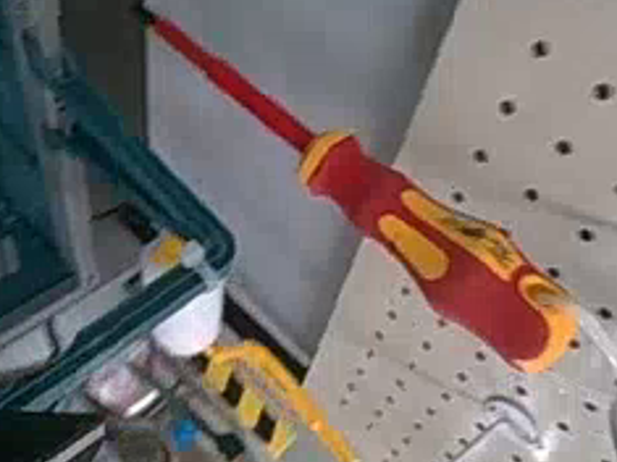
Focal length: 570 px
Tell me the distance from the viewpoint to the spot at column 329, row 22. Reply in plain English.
I'd estimate 31.8 cm.
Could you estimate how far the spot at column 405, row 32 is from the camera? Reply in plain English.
28.4 cm from the camera.
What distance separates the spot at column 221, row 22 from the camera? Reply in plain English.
Close to 38.9 cm.
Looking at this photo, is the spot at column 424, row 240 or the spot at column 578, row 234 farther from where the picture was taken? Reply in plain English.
The spot at column 578, row 234, it's more distant.
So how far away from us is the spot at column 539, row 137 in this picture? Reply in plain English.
Estimated at 22.6 cm.
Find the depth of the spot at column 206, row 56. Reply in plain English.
Looks like 21.0 cm.
